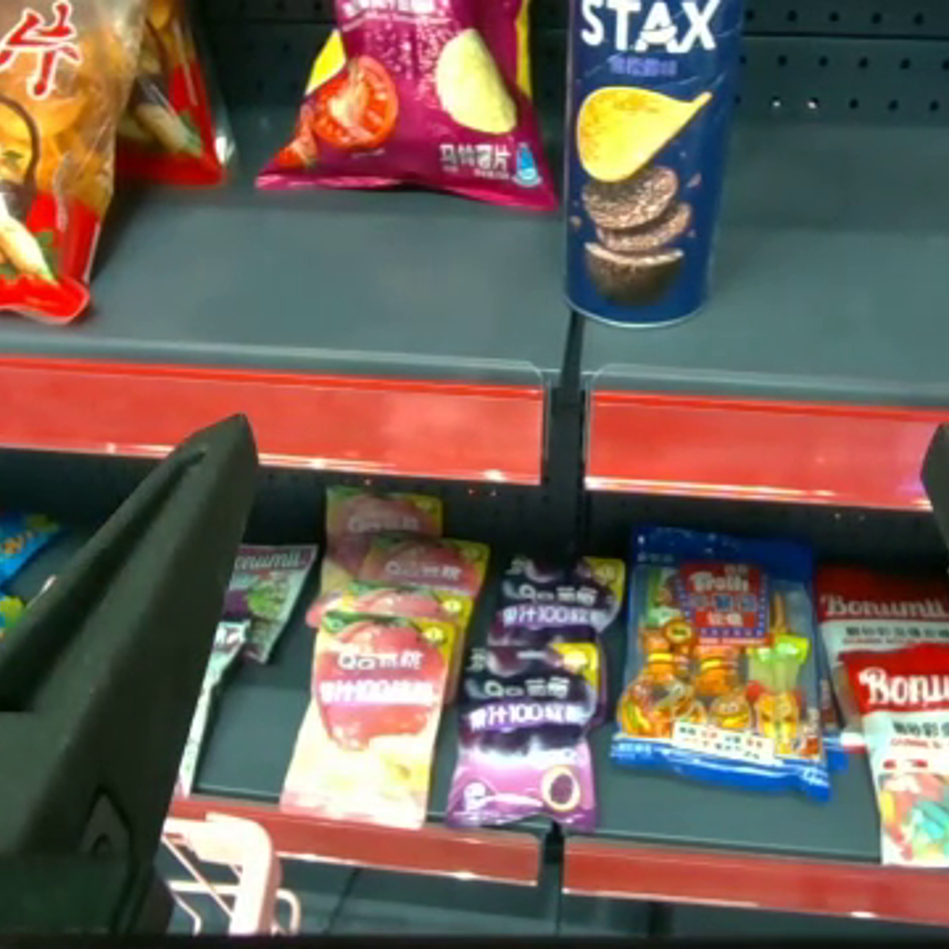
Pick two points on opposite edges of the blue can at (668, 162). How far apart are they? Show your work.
Physical span ≈ 6.2 cm
Endpoints: (568, 159), (724, 164)
Span in the image = √((724 - 568)² + (164 - 159)²) = 156 px
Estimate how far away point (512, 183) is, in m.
0.47
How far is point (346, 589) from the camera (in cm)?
75.4
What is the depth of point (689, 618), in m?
0.73
